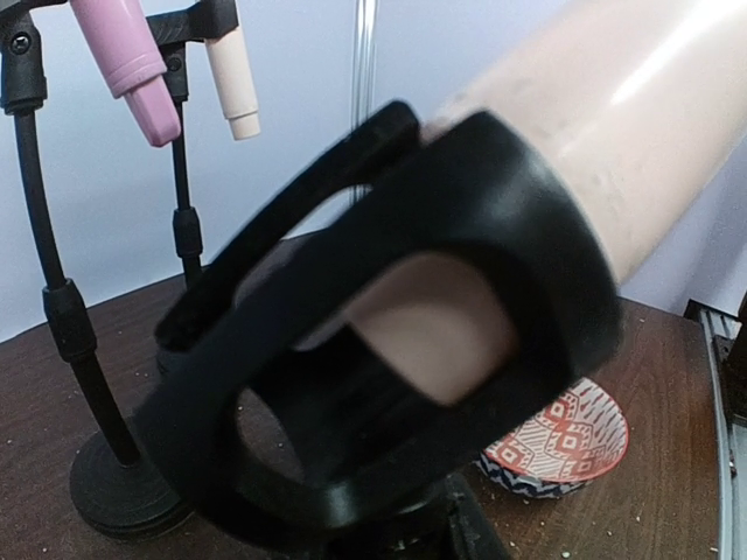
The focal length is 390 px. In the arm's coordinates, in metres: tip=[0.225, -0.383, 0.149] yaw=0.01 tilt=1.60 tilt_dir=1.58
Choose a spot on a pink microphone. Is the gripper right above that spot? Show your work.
Pink microphone: pixel (114, 28)
Going straight down, the gripper lands: below the picture
Error right in the picture ≈ -0.136 m
Error up in the picture ≈ 0.100 m
Picture right, in the arm's axes = (cos(yaw), sin(yaw)) = (cos(0.01), sin(0.01)) = (1.000, 0.010)
Picture up, in the arm's axes = (-sin(yaw), cos(yaw)) = (-0.010, 1.000)
Move = error right * picture right + error up * picture up = -0.136 * (1.000, 0.010) + 0.100 * (-0.010, 1.000) = (-0.137, 0.099) m
New position = tip + move = (0.225, -0.383) + (-0.137, 0.099) = (0.088, -0.284) m
Distance to move = sqrt((-0.137)^2 + 0.099^2) = 0.169 m
Lined up (within 0.02 m)? 0.169 >= 0.02, so no
